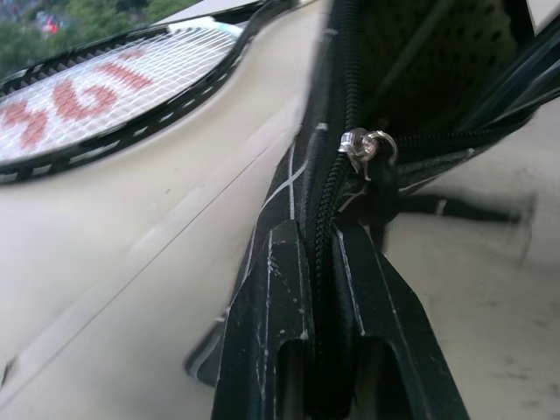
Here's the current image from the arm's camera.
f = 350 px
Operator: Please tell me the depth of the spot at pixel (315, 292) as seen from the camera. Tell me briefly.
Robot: Somewhere near 7.2 cm.
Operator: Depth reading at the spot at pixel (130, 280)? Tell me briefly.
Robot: Its depth is about 19.5 cm.
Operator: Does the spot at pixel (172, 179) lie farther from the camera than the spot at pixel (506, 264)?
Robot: yes
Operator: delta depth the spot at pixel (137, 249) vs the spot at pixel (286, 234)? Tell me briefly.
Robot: The spot at pixel (137, 249) is 13.4 cm farther back.
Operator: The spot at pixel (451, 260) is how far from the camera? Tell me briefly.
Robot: Roughly 16.8 cm from the viewpoint.
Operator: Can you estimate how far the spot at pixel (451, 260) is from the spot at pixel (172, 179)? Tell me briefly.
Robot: It comes to 19.0 cm.
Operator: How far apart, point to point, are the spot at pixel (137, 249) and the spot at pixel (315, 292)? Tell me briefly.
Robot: 16.7 cm
